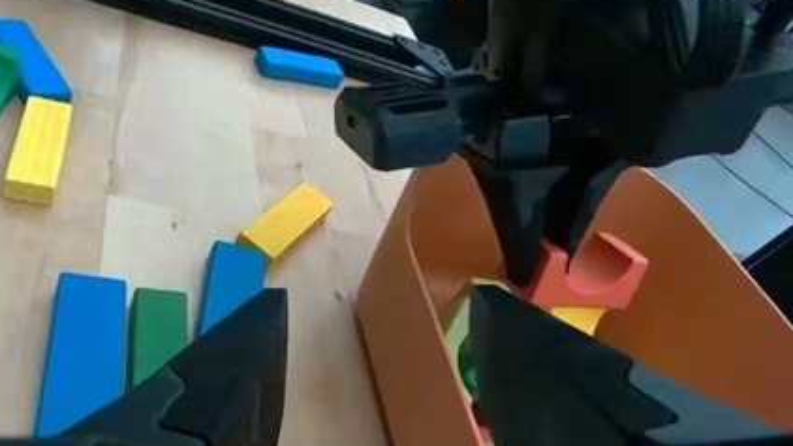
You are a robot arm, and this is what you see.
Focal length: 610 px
- If the long yellow block near column 36, row 159 were nudged toward the picture's centre line, which way would it travel, right or left?
- right
- Going by the picture, should the long yellow block near column 36, row 159 be shifted right or left to make it more off-centre?
- left
